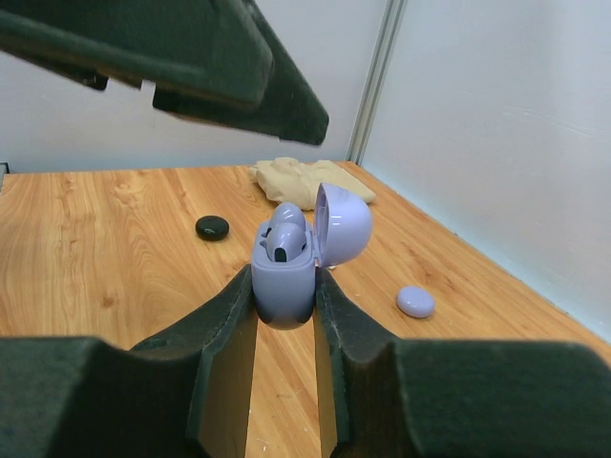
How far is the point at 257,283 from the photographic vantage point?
4.48 inches

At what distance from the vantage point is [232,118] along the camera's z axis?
14.6 centimetres

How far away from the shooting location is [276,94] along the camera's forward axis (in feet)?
0.460

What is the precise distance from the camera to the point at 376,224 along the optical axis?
0.682 meters

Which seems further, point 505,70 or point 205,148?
point 205,148

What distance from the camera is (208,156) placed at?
0.777 m

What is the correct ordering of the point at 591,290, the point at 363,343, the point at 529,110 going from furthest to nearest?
the point at 529,110 → the point at 591,290 → the point at 363,343

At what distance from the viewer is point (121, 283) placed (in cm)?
43.7

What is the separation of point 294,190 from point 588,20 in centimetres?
48.5

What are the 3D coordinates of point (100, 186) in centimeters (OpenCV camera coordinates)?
(-33.8, -6.7, 61.7)

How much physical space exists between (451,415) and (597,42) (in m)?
0.671

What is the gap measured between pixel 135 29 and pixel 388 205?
0.714 meters

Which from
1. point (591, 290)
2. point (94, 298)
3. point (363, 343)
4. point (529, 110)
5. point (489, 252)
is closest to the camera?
point (363, 343)

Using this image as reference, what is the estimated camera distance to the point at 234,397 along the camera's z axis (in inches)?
3.51

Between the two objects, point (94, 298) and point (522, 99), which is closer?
point (94, 298)

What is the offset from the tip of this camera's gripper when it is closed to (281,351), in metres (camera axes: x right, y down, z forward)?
(-0.017, 0.114, 0.247)

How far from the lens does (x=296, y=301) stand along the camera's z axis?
112mm

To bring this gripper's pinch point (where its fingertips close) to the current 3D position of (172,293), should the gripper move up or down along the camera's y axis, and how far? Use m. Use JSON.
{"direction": "down", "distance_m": 0.060}

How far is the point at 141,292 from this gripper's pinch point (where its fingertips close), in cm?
34.0

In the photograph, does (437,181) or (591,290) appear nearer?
(591,290)

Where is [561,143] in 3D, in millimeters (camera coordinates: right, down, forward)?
(393, -126, 558)

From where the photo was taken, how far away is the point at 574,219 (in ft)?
1.826

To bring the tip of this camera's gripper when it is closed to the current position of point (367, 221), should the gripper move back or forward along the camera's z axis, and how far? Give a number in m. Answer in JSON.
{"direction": "back", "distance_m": 0.032}

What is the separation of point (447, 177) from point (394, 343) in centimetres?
76.8

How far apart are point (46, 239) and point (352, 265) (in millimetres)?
418

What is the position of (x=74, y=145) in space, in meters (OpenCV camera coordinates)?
(-0.401, -0.143, 0.647)

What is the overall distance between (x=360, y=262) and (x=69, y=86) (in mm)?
547
